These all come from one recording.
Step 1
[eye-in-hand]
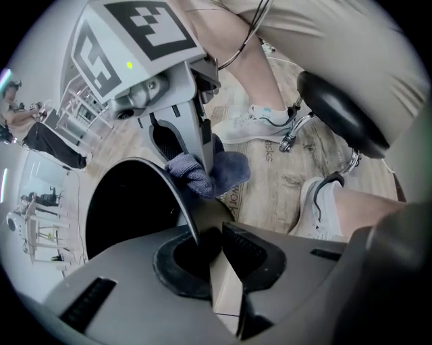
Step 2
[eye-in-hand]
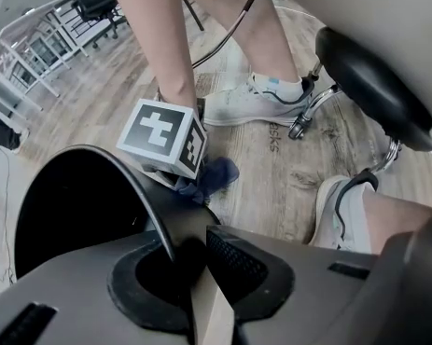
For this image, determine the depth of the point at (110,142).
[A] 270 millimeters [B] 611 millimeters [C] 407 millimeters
C

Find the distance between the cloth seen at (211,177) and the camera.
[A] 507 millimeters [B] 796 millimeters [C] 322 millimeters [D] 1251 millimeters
C

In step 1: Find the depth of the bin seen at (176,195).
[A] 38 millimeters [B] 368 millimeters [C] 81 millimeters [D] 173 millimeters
C

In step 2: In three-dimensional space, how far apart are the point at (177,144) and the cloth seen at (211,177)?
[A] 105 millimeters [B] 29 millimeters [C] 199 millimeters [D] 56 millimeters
C

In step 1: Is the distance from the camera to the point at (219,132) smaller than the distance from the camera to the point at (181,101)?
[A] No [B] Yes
A

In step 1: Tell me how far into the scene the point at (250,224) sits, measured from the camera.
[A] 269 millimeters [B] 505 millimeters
A

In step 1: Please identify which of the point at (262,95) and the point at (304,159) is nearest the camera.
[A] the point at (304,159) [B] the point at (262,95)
B

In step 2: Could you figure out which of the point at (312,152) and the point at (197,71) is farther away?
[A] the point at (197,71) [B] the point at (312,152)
A

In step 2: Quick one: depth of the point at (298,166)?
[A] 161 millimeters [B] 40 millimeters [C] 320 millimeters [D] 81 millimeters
C

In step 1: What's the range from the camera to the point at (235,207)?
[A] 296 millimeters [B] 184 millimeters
A

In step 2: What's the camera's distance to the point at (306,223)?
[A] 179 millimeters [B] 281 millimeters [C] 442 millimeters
B

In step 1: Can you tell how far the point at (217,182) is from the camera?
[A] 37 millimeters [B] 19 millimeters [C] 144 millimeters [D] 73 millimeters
C

